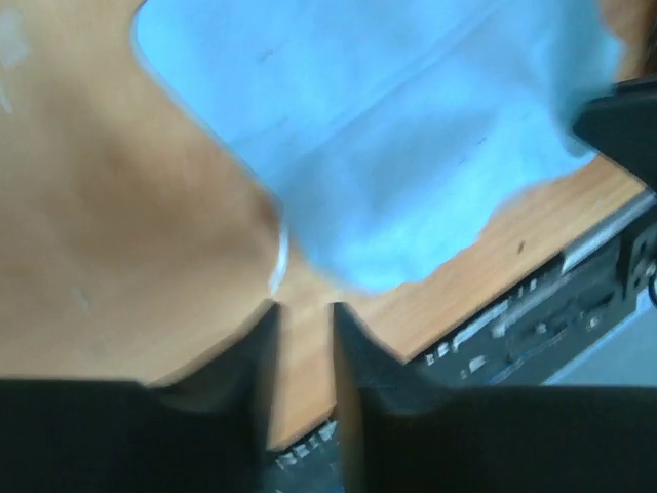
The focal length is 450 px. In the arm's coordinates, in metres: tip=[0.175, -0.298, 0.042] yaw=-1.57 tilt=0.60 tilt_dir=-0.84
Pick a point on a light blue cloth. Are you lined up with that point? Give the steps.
Light blue cloth: at (388, 105)
Spot straight below the gripper: (268, 262)
Gap right in the picture ≈ 0.049 m
Gap up in the picture ≈ 0.057 m
Picture right, in the arm's axes = (cos(yaw), sin(yaw)) = (cos(-1.57), sin(-1.57)) = (0.001, -1.000)
Picture up, in the arm's axes = (-sin(yaw), cos(yaw)) = (1.000, 0.001)
Move = gap right × picture right + gap up × picture up = 0.049 × (0.001, -1.000) + 0.057 × (1.000, 0.001) = (0.057, -0.049) m
Goal = tip + move = (0.175, -0.298) + (0.057, -0.049) = (0.232, -0.347) m
Distance to move = √(0.057² + (-0.049)²) = 0.075 m
Lined up (within 0.02 m)? 0.075 ≥ 0.02, so no
